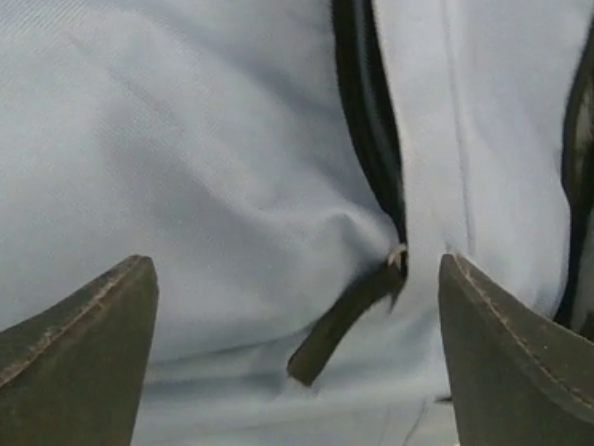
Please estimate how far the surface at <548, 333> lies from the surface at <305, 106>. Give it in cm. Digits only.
16

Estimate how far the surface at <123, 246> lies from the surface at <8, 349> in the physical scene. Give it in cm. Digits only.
13

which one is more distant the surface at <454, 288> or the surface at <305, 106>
surface at <305, 106>

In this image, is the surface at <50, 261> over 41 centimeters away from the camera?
Nope.

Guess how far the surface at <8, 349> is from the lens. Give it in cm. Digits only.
10

